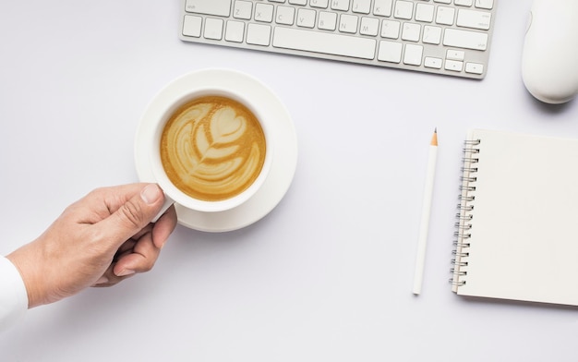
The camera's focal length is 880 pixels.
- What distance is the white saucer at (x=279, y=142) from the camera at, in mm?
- approximately 773 millimetres
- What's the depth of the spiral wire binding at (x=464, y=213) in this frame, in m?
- approximately 0.809 metres
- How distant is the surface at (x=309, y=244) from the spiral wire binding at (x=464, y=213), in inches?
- approximately 5.7 inches
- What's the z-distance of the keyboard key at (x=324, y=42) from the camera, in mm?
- approximately 797 millimetres
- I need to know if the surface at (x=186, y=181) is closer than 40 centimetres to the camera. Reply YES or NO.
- NO
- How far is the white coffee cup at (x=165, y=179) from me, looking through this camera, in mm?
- approximately 733 millimetres
